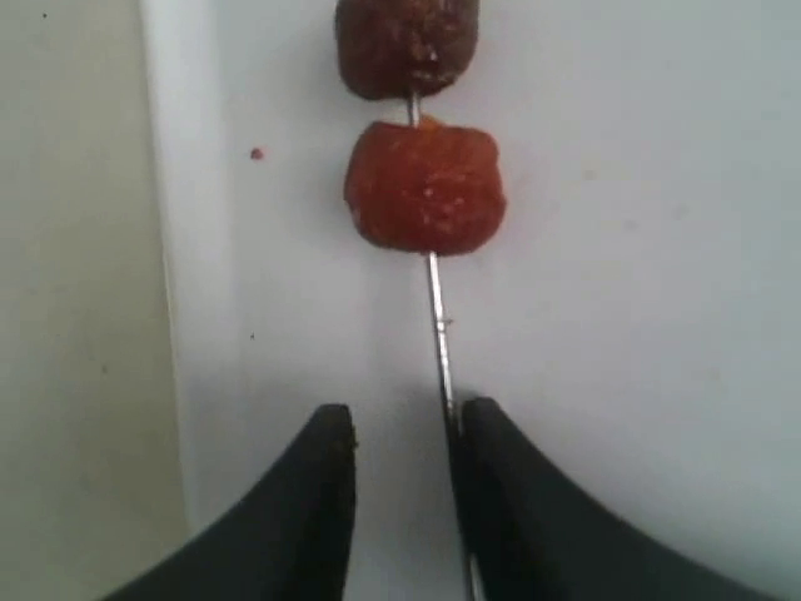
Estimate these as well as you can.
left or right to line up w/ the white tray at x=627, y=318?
Right.

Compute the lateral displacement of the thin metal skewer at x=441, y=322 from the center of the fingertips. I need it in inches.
0.3 inches to the right.

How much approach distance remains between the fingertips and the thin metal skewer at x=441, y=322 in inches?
Around 0.5 inches.

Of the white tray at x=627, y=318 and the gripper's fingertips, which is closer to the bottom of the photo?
The gripper's fingertips.

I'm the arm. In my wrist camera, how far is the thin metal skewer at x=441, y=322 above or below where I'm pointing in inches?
0.8 inches up.

